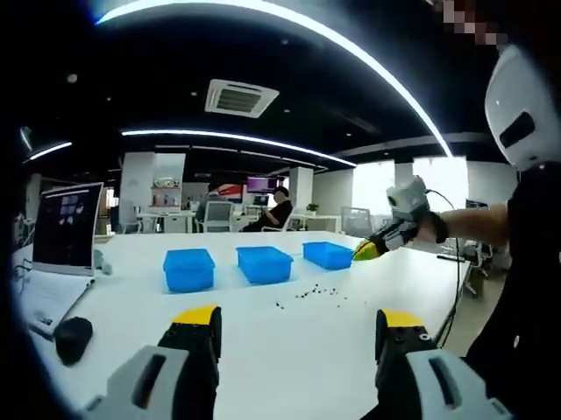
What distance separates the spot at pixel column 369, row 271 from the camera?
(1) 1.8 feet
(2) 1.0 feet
(1)
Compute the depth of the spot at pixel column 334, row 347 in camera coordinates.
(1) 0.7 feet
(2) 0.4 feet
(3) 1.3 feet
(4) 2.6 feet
(1)
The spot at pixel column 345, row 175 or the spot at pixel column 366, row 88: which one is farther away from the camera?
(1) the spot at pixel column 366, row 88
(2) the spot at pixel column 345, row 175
(2)
